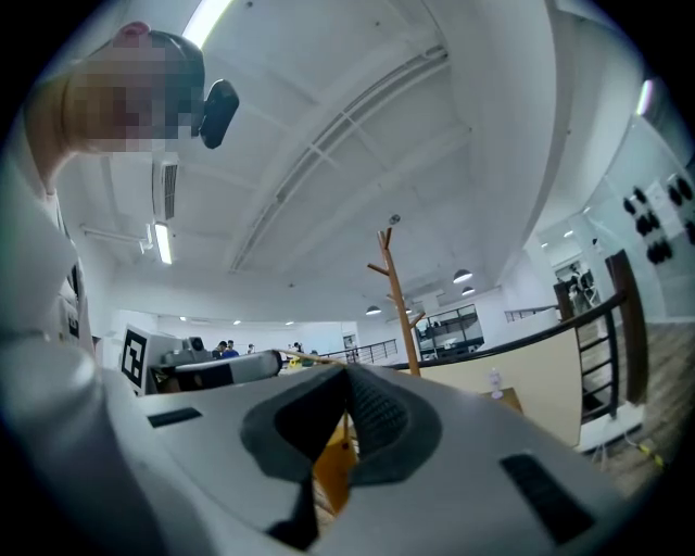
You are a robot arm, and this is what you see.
Pixel (270,288) sits 4.43 m from the camera.
The coat rack near (396,299) sits 0.58 m from the camera.
Pixel (255,220) sits 2.48 m from the camera.
Pixel (237,218) sits 2.48 m from the camera.
Pixel (367,172) sits 2.32 m from the camera.
Pixel (427,159) sits 2.08 m from the camera.
